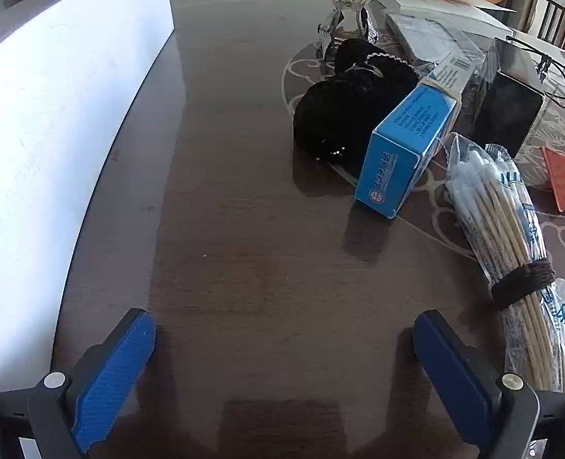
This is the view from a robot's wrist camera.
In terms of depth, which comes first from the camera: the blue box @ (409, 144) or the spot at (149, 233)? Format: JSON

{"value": "blue box @ (409, 144)"}

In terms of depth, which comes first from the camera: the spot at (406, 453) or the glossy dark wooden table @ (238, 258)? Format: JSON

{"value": "spot at (406, 453)"}

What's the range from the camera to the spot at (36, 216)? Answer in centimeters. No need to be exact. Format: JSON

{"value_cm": 10}

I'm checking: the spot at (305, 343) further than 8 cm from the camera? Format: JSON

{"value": true}

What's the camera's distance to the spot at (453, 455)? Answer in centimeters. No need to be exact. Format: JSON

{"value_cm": 8}

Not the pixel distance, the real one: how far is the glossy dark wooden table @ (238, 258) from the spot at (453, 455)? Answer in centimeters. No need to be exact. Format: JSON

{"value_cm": 12}

